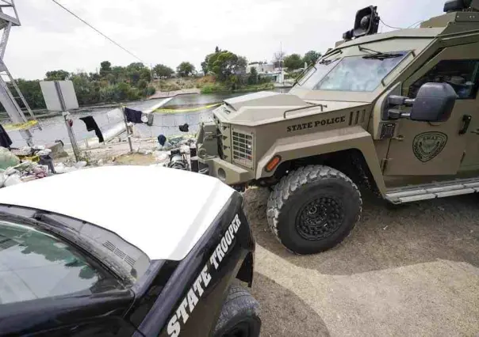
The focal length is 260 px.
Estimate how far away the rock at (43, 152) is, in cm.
600.4
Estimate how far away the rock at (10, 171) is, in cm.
497.7
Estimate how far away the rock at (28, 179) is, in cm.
489.6
